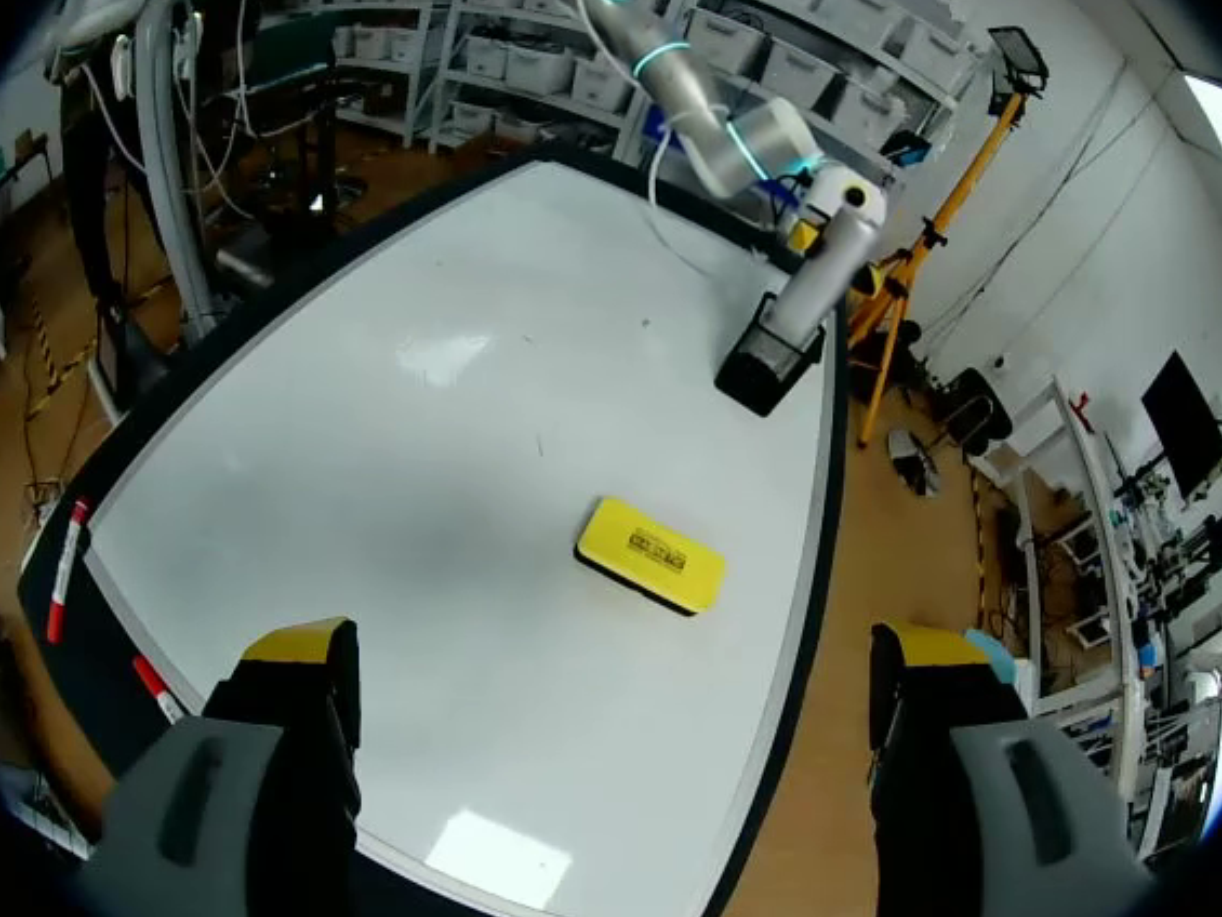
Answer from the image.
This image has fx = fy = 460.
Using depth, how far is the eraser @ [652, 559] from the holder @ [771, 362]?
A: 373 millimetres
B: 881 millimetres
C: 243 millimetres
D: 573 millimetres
C
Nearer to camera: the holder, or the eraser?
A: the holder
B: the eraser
B
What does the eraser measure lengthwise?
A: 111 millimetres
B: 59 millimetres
A
